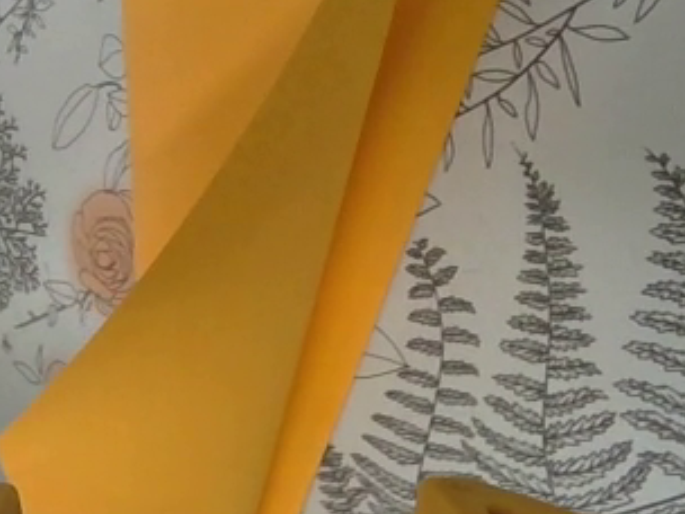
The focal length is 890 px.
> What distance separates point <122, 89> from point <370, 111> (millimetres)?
66 mm
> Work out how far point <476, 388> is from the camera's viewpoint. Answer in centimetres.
14.9 cm
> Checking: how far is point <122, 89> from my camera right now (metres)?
0.179 m
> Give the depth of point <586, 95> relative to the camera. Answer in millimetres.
129 mm
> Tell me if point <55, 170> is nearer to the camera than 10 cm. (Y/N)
N
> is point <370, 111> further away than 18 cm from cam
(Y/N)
N
